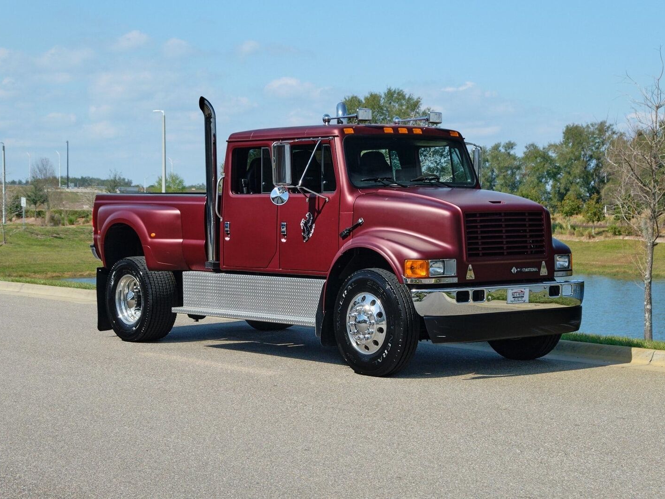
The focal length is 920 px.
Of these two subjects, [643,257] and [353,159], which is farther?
[643,257]

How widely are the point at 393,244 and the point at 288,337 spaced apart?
3919 millimetres

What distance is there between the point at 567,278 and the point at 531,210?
1.01 m

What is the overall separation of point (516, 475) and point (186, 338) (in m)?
7.25

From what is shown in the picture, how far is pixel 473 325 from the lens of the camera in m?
8.40

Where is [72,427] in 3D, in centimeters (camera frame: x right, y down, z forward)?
(-188, 129, 666)

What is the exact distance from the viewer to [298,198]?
975 centimetres

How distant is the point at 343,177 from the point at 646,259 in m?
13.5

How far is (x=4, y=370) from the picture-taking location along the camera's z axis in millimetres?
9183

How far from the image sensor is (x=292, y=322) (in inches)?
376

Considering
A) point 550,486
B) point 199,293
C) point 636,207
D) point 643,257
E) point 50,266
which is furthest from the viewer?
point 50,266

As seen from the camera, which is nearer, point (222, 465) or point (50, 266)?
point (222, 465)

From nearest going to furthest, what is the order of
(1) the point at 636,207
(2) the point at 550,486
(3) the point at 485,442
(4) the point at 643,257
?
1. (2) the point at 550,486
2. (3) the point at 485,442
3. (1) the point at 636,207
4. (4) the point at 643,257

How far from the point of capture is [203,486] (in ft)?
17.0

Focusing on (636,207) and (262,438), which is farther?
(636,207)

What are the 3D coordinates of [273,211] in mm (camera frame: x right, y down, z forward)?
(-650, -420, 10051)

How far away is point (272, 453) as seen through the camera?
589cm

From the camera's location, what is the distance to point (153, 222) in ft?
37.1

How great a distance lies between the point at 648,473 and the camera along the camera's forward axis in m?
5.38

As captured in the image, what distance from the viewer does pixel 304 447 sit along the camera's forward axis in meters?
6.05

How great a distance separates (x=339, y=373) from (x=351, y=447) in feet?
9.68

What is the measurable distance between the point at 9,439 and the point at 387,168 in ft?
16.0

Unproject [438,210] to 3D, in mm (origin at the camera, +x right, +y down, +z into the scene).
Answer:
(980, -363, 8471)
